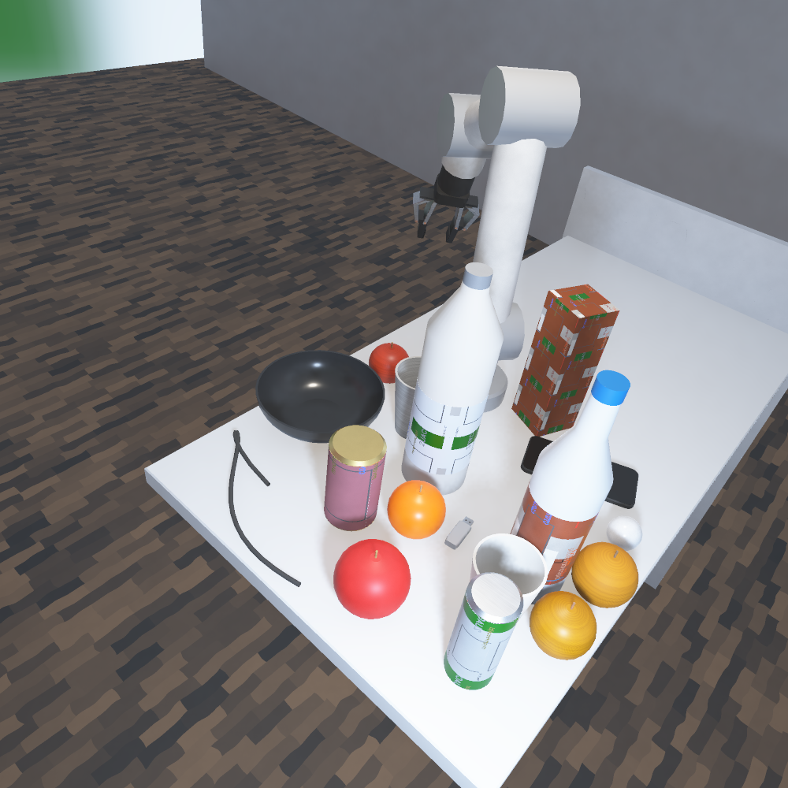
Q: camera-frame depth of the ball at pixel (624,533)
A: around 797mm
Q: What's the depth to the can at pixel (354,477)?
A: around 728mm
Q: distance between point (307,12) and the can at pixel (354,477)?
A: around 4069mm
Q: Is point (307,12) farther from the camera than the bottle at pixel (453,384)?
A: yes
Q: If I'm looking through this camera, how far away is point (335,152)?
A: around 3973mm
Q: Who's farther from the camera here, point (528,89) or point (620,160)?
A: point (620,160)
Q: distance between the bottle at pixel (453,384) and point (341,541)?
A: around 233mm
